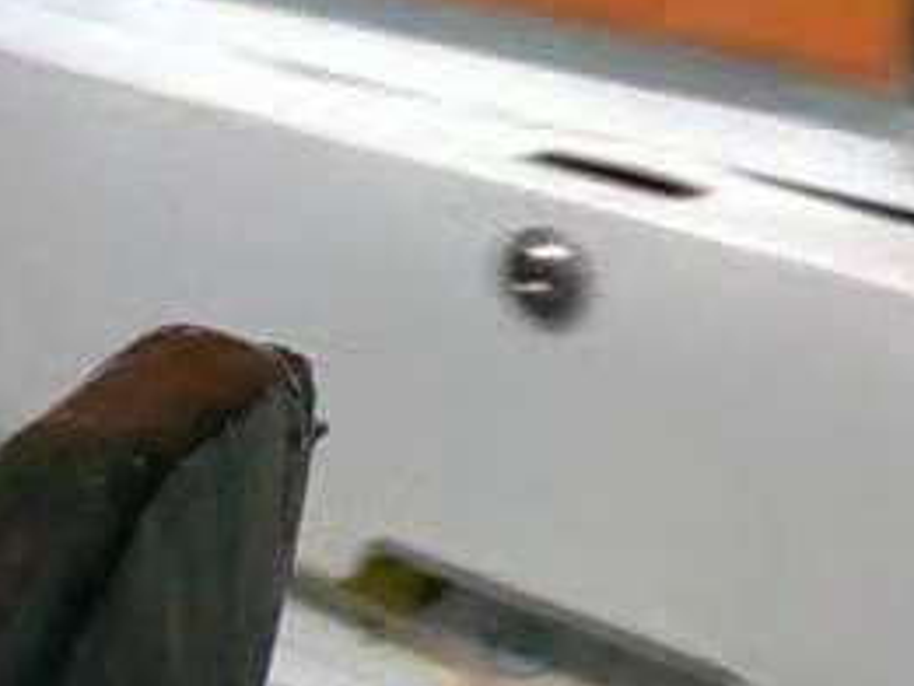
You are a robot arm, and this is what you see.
Input: Determine the physical width of the small round lock. In centimeters, please. Leave out the unit.
Output: 2.2
Input: From where this photo was taken, how far away is the small round lock? In centimeters, please. Leave out the unit.
Output: 31.2
